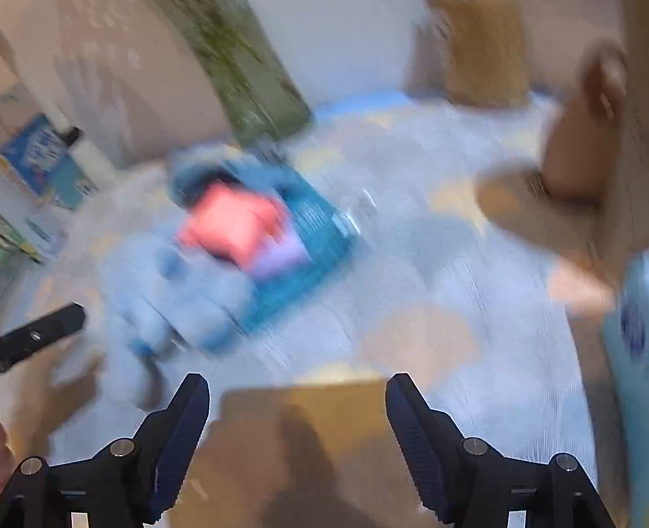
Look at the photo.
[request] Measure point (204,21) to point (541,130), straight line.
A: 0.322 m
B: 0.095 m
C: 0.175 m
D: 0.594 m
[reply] A: 0.322 m
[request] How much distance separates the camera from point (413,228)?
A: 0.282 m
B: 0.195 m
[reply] B: 0.195 m
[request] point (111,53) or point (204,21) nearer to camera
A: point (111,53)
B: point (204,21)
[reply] B: point (204,21)
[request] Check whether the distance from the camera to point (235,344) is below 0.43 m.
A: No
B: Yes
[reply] B: Yes
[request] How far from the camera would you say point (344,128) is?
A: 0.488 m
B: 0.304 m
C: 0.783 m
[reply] B: 0.304 m
